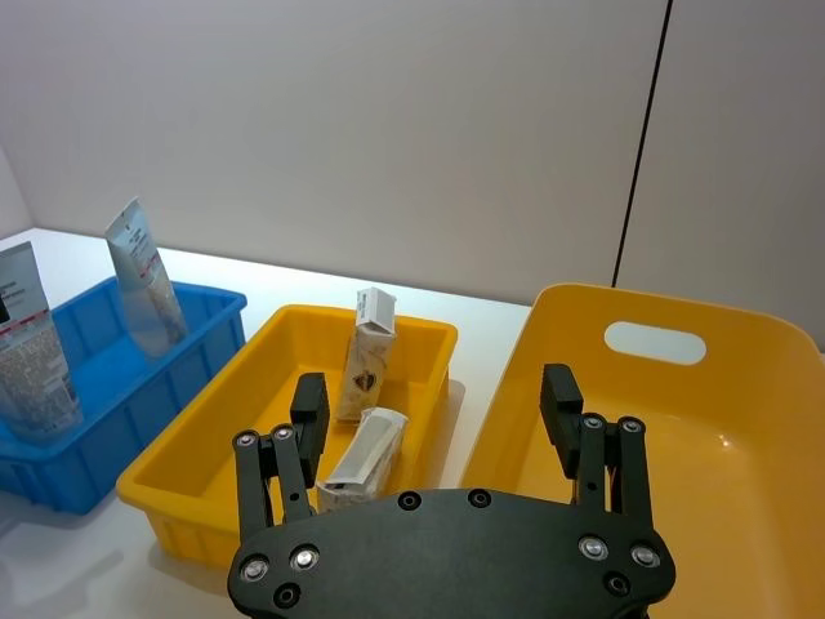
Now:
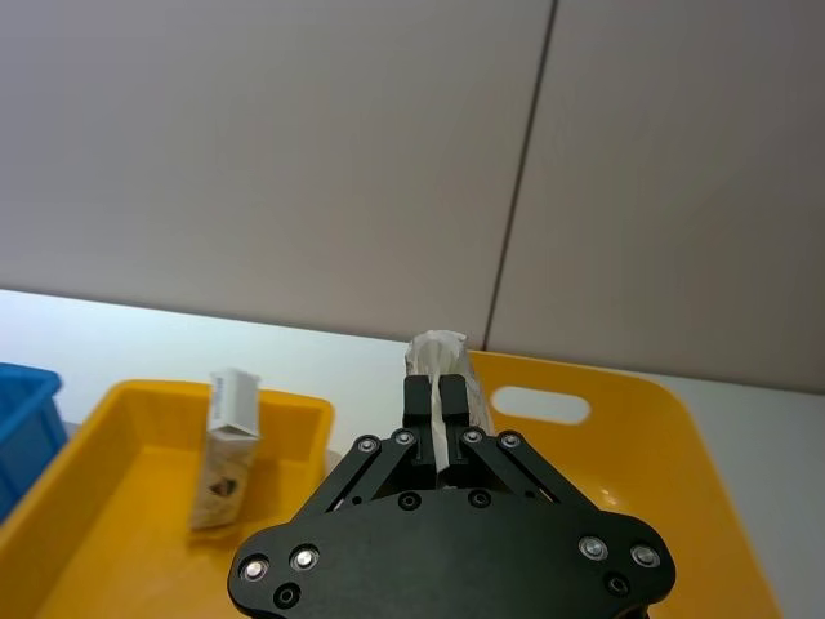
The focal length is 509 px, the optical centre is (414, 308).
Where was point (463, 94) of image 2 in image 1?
[583, 60]
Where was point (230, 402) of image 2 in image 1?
[372, 308]
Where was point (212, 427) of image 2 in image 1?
[358, 324]
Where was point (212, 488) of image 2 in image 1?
[355, 379]
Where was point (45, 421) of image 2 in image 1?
[233, 327]
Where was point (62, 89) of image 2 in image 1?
[259, 86]
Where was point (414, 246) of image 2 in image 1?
[536, 209]
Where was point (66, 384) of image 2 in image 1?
[245, 318]
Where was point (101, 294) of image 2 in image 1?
[271, 258]
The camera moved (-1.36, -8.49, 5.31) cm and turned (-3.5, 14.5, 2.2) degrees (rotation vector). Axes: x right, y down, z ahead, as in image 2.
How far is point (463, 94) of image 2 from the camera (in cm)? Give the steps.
Same point in image 1: (583, 60)
Lens distortion: small
Without the rotation = (583, 60) rotated by (3.5, -14.5, -2.2) degrees = (442, 29)
Shift in y = 29 - 94 = -65 px
Pixels from centre = 29 - 308 = -279 px
Depth = (focal length * move down - pixels from centre * move ahead) / shift = (509 * (-8.49) - (-279) * 5.31) / (-65) = (-4321.41 - (-1481.49)) / (-65) = -2839.92 / (-65) = 43.7 cm
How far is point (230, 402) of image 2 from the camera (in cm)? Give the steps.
Same point in image 1: (372, 308)
Lens distortion: small
Without the rotation = (372, 308) rotated by (3.5, -14.5, -2.2) degrees = (236, 280)
Shift in y = 280 - 402 = -122 px
Pixels from centre = 280 - 308 = -28 px
Depth = (focal length * move down - pixels from centre * move ahead) / shift = (509 * (-8.49) - (-28) * 5.31) / (-122) = (-4321.41 - (-148.68)) / (-122) = -4172.73 / (-122) = 34.2 cm
